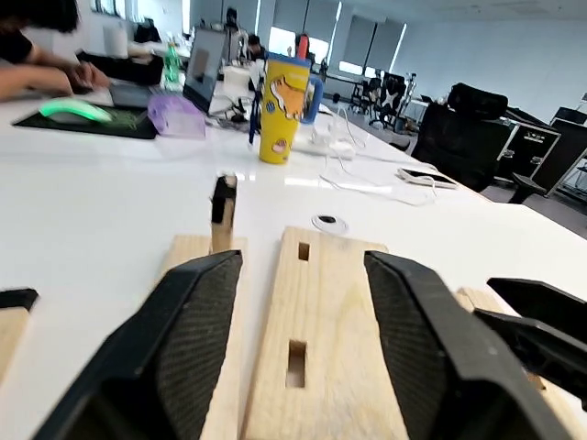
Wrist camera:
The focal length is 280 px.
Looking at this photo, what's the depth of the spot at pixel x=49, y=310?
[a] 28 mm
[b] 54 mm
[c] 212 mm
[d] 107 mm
c
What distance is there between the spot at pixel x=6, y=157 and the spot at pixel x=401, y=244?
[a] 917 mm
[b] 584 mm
b
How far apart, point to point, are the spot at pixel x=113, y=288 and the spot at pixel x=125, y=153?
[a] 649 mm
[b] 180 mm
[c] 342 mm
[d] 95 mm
c
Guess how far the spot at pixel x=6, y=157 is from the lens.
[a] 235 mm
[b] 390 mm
b
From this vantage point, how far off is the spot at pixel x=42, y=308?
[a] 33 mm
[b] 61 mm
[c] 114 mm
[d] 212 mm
d
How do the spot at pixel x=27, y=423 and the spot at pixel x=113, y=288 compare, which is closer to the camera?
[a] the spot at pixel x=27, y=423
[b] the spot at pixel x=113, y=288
a
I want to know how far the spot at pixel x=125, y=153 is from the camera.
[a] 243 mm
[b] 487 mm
b
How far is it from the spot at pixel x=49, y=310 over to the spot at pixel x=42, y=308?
6 mm
